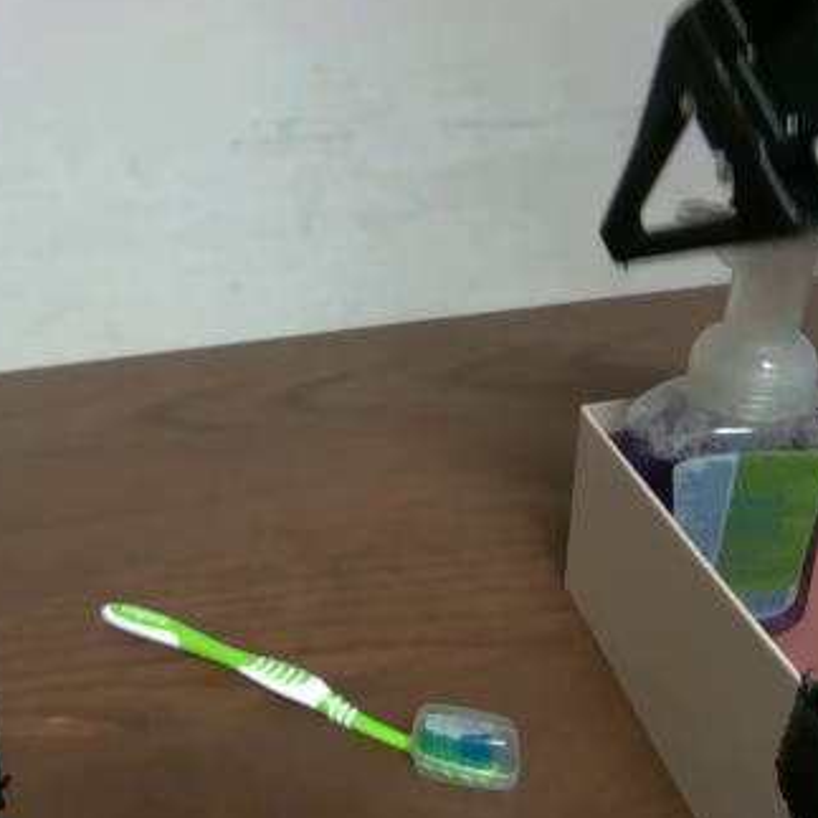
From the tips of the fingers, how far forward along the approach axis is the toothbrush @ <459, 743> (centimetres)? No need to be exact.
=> 13 centimetres
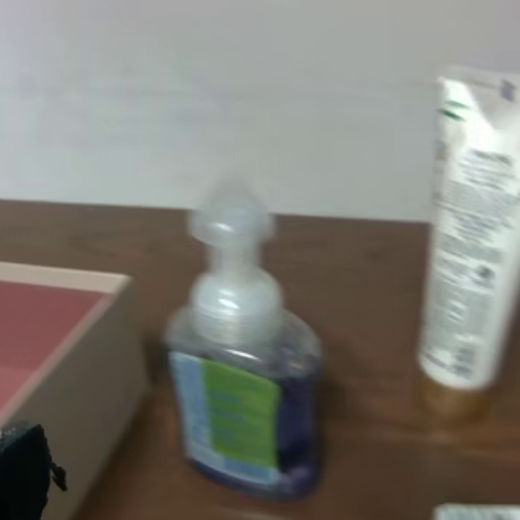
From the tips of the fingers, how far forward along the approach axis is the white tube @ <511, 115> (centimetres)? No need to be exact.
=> 19 centimetres
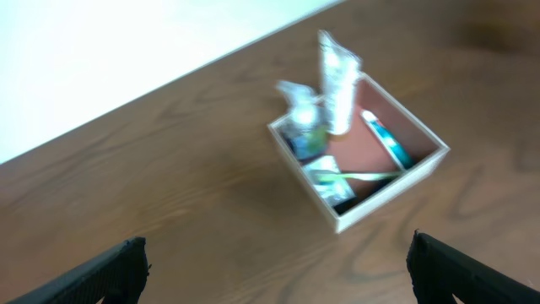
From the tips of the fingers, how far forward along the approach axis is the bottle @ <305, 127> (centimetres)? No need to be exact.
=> 32 centimetres
